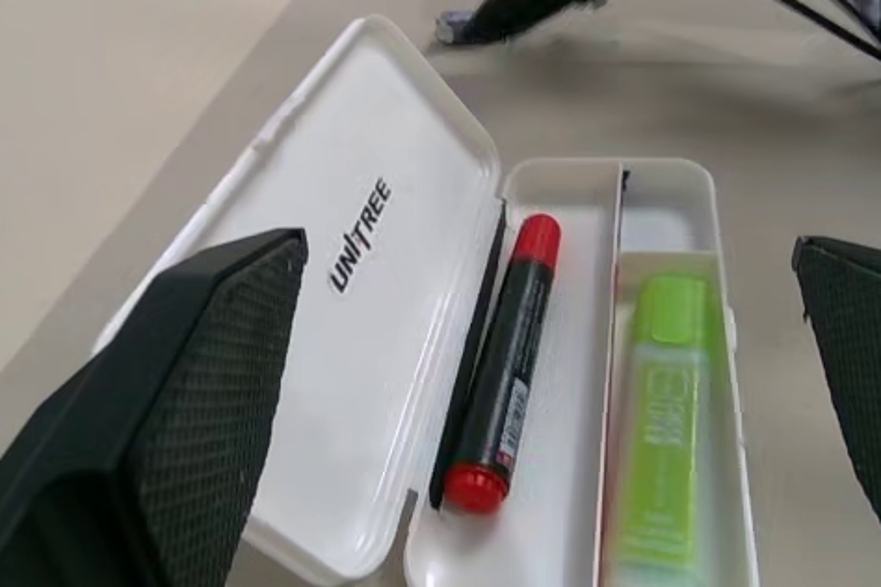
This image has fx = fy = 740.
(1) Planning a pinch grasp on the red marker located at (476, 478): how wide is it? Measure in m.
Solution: 0.016
